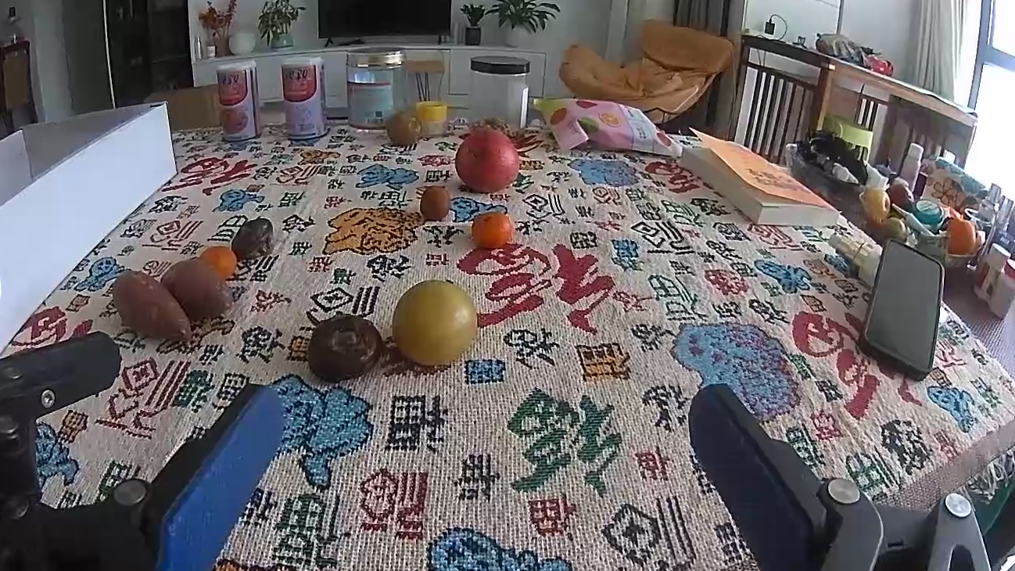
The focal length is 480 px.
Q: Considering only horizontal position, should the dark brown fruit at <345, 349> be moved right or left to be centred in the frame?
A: Right.
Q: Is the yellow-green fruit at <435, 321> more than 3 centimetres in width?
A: Yes.
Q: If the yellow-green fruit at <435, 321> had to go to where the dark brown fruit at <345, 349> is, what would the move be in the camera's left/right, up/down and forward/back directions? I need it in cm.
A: 5.2 centimetres to the left, 1.6 centimetres down, 0.4 centimetres back.
